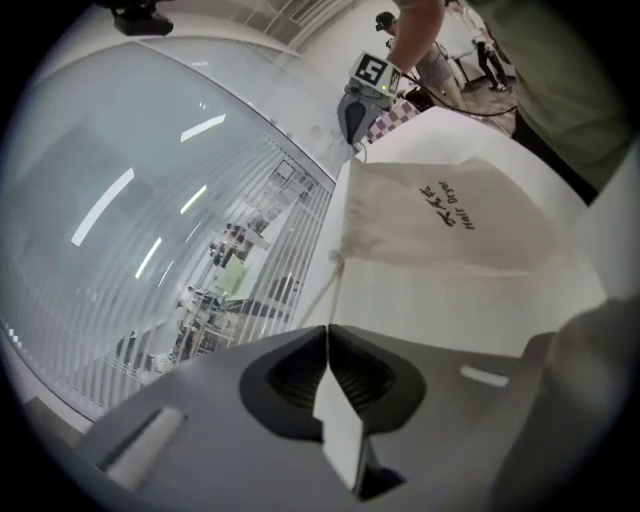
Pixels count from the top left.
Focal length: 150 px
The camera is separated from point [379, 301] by 9 inches.
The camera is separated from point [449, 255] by 7 inches.
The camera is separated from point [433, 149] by 12 inches.
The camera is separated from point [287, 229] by 19 inches.
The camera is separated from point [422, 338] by 6 inches.
